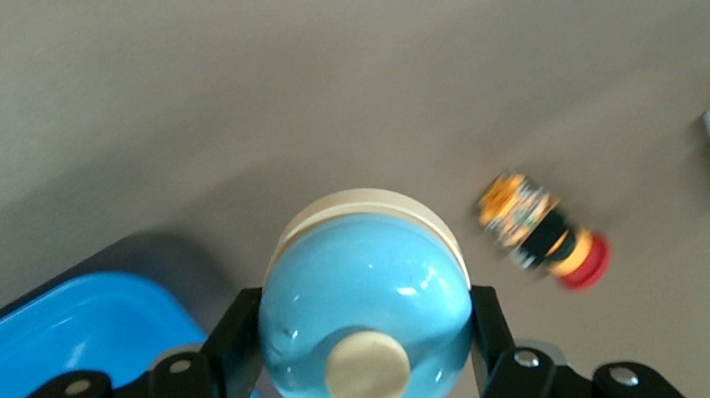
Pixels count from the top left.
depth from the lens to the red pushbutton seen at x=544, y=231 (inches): 11.2
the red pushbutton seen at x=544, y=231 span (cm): 8.1
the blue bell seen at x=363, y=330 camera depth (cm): 11.7
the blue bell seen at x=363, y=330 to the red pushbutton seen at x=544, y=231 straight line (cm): 19.0
